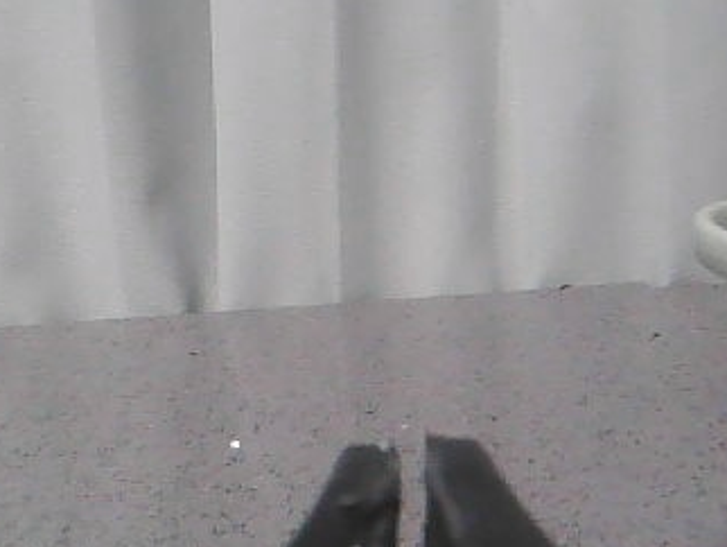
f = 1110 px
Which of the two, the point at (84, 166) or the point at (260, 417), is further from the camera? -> The point at (84, 166).
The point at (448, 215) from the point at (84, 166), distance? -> 22.0 cm.
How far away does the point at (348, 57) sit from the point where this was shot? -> 64.9 cm.
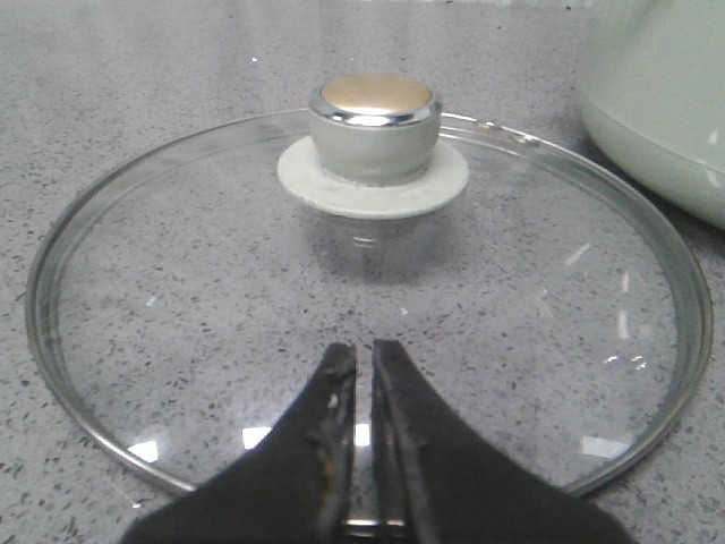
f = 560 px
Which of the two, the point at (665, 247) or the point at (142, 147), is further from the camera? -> The point at (142, 147).
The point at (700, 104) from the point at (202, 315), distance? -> 19.1 cm.
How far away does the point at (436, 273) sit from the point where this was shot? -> 21.5 cm.
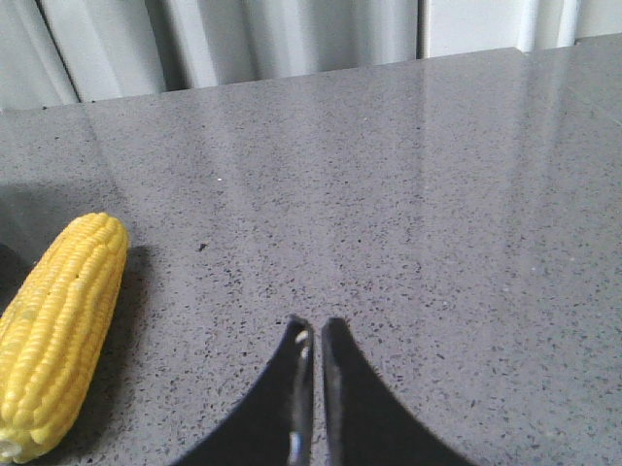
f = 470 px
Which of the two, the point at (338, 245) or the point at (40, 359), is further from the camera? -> The point at (338, 245).
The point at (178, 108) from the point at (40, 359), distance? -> 41.3 cm.
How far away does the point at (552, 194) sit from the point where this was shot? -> 34.2 cm.
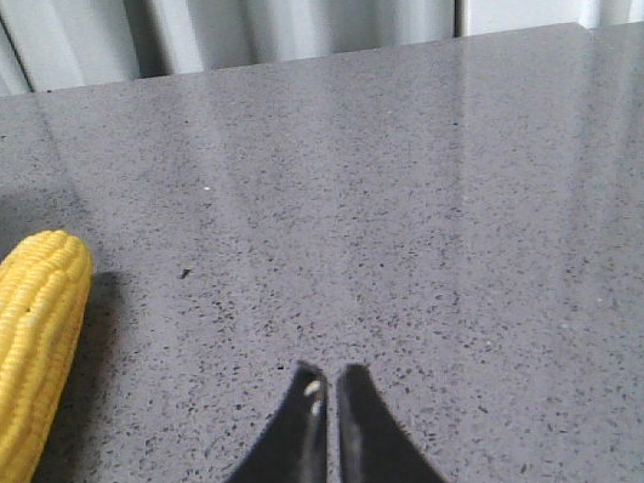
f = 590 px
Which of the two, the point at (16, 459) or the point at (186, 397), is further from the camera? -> The point at (186, 397).
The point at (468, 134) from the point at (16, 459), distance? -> 34.9 cm.
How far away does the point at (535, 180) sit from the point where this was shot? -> 37.4 cm.
